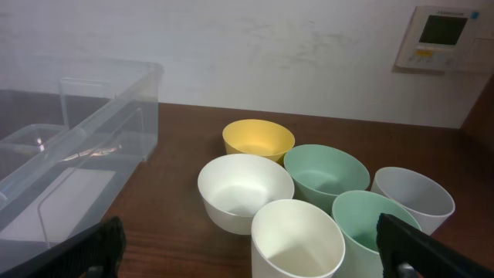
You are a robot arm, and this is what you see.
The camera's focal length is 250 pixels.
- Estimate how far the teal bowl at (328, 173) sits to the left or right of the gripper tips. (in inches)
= 5.3 right
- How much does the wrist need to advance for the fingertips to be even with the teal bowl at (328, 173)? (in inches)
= 10.8
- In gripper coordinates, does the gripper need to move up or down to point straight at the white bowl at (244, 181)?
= down
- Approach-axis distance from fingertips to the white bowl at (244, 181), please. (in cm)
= 23.4
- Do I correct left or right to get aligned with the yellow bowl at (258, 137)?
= right
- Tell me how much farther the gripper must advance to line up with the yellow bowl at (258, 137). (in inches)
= 14.1
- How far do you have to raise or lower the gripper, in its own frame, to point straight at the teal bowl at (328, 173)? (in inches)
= 5.9 down
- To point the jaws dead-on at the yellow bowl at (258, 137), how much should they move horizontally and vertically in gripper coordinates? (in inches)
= 0.9 right and 4.9 down
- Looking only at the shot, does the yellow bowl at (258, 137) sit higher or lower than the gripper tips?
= higher
